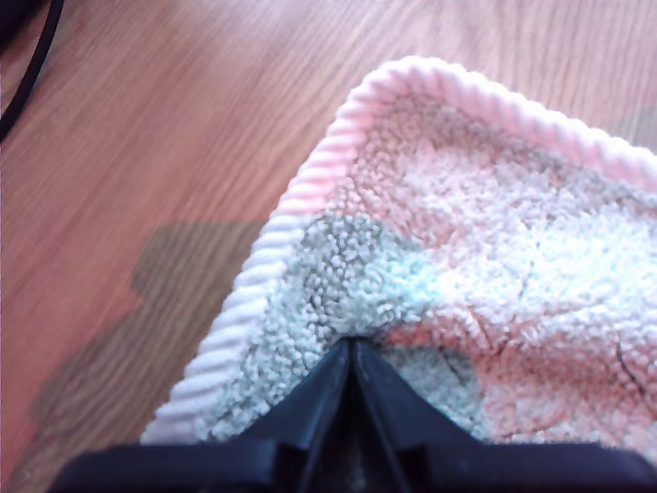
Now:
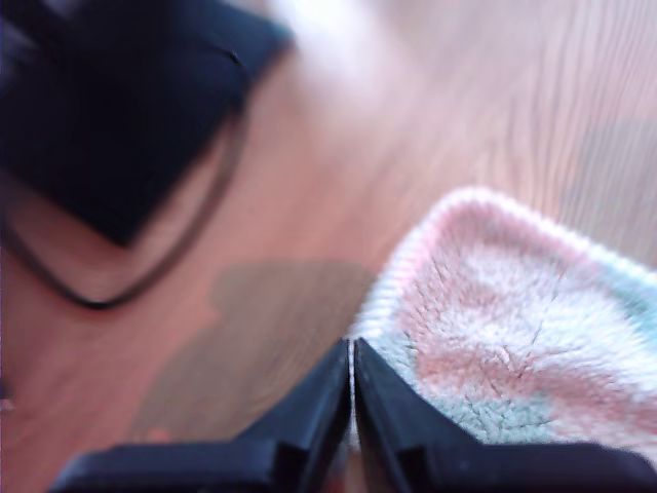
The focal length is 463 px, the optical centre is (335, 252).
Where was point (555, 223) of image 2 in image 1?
[545, 107]
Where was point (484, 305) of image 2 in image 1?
[435, 245]
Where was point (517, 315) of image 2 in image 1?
[491, 256]
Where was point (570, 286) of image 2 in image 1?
[574, 204]
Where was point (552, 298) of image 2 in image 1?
[547, 225]
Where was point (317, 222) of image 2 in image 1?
[175, 138]
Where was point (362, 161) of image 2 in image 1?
[243, 40]
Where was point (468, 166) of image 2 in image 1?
[405, 35]
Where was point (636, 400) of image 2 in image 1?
out of view
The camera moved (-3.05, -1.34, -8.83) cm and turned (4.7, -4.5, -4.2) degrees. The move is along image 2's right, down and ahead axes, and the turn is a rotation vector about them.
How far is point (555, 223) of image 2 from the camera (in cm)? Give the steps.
Same point in image 1: (545, 107)
Lens distortion: small
Without the rotation = (545, 107) rotated by (-4.7, 4.5, 4.2) degrees = (595, 160)
Parallax in y = 160 − 223 = -63 px
Pixels from centre = 160 − 252 = -92 px
Depth = (focal length × move down − pixels from centre × move ahead) / parallax = (463 × (-1.34) − (-92) × (-8.83)) / (-63) = (-620.42 − 812.36) / (-63) = -1432.78 / (-63) = 22.7 cm
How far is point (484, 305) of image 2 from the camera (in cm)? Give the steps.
Same point in image 1: (435, 245)
Lens distortion: small
Without the rotation = (435, 245) rotated by (-4.7, 4.5, 4.2) degrees = (473, 292)
Parallax in y = 292 − 305 = -13 px
Pixels from centre = 292 − 252 = 40 px
Depth = (focal length × move down − pixels from centre × move ahead) / parallax = (463 × (-1.34) − 40 × (-8.83)) / (-13) = (-620.42 − (-353.2)) / (-13) = -267.22 / (-13) = 20.6 cm
